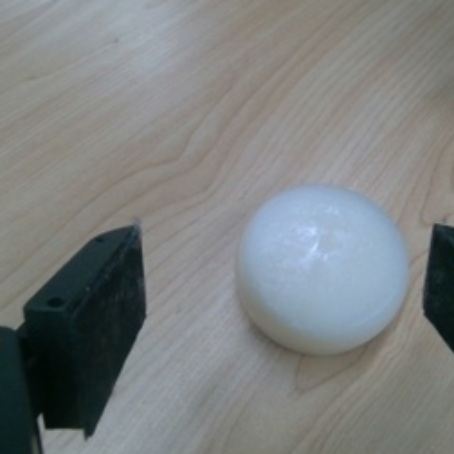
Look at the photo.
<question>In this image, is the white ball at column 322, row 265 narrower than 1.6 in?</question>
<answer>no</answer>
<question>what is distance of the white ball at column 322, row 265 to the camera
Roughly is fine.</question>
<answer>6 in</answer>
